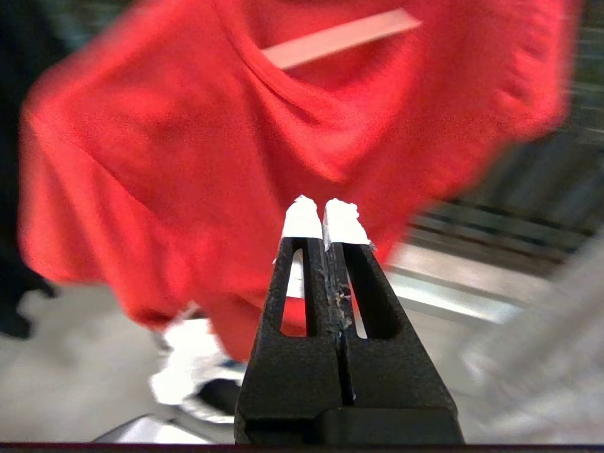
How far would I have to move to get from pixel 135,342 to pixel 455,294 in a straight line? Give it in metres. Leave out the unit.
1.06

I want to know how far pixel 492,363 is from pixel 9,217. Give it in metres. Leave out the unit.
0.96

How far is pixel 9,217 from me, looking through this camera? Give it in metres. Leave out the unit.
0.72

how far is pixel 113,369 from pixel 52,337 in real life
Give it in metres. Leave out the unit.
0.27

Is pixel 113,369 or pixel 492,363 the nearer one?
pixel 492,363

